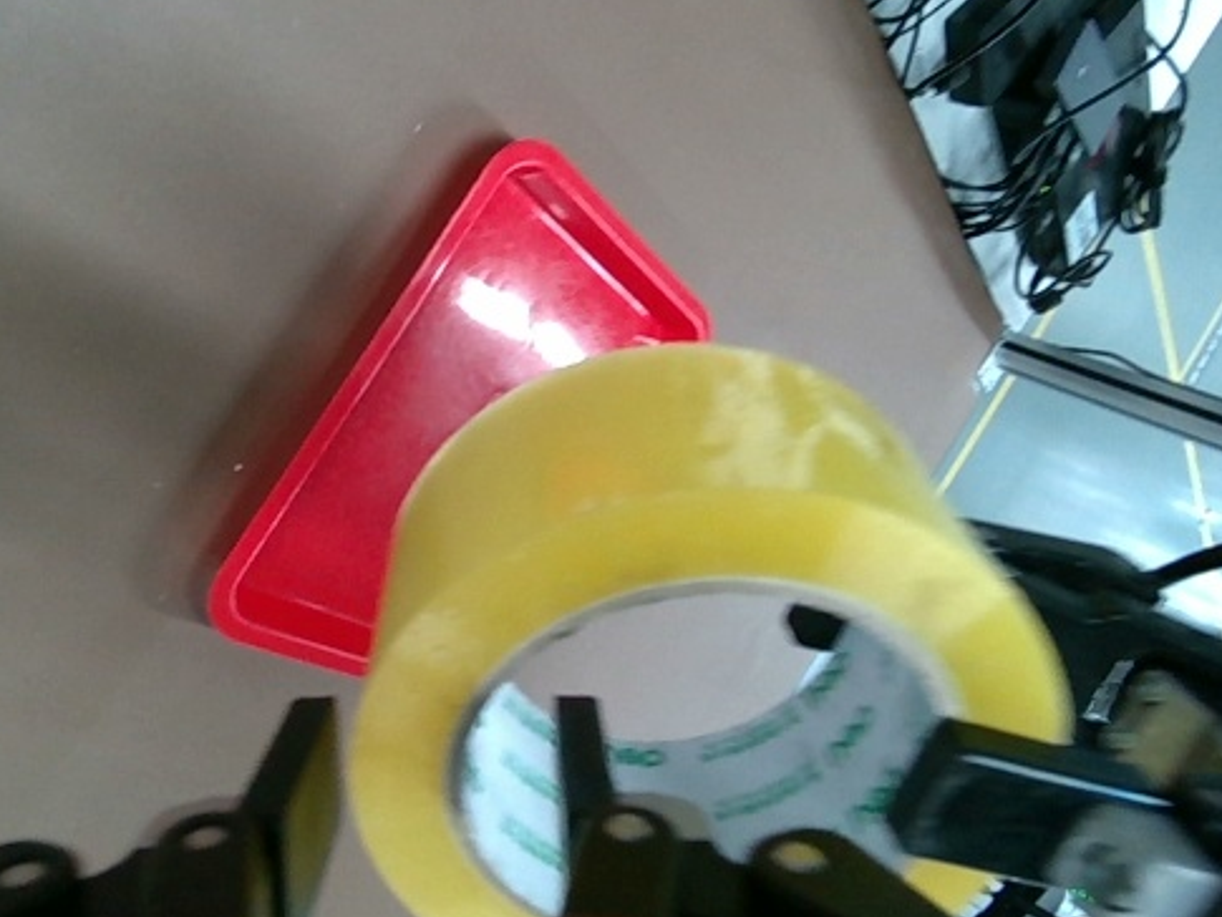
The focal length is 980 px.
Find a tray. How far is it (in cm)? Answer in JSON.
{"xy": [424, 424], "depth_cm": 63.1}
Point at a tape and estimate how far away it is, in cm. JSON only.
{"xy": [704, 500], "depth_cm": 15.6}
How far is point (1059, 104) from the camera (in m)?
0.923
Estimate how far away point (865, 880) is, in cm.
10.4
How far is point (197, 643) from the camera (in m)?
0.585
